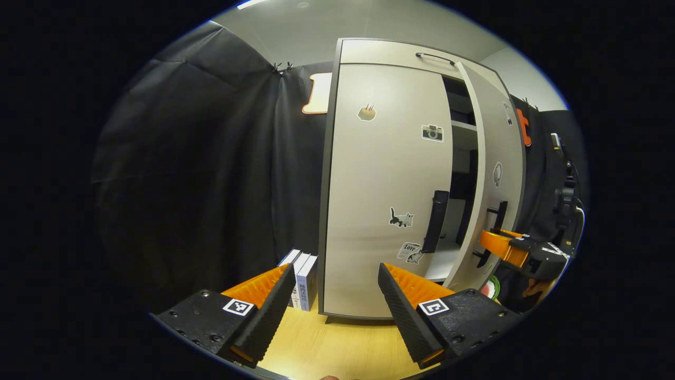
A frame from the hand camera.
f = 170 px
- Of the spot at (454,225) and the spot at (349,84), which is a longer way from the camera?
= spot at (454,225)
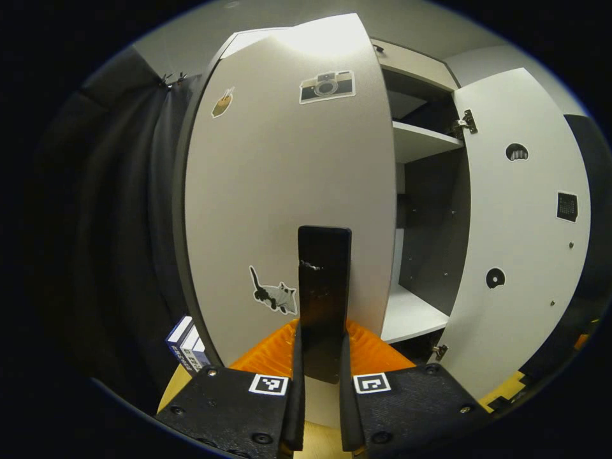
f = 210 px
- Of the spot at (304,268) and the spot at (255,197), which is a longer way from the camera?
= spot at (255,197)
